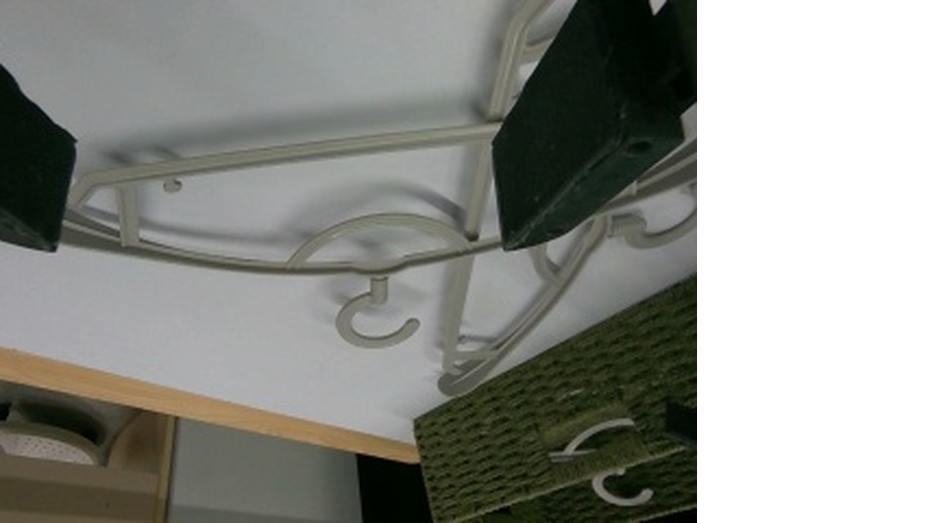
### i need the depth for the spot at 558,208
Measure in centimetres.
7.5 cm.

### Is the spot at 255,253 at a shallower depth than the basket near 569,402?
Yes.

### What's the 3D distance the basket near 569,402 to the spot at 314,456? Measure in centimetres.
146.3 cm.

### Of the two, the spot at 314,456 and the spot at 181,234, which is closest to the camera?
The spot at 181,234.

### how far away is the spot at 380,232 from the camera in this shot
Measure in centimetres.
32.7 cm.

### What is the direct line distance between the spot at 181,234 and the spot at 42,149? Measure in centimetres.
22.7 cm.

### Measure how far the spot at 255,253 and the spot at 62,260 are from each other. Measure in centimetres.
13.0 cm.

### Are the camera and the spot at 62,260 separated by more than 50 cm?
No.

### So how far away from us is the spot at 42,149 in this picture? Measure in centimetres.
8.5 cm.

